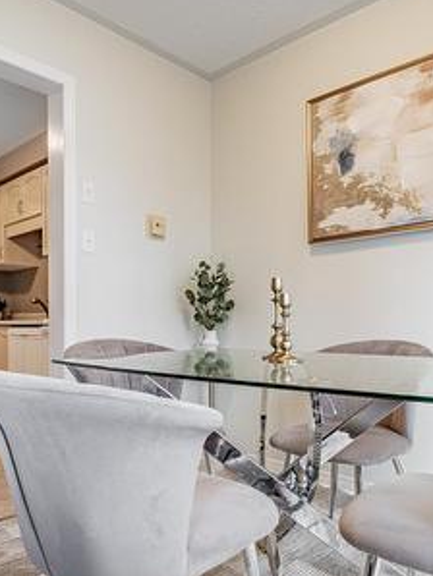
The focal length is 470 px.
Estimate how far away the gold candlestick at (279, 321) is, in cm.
170.2
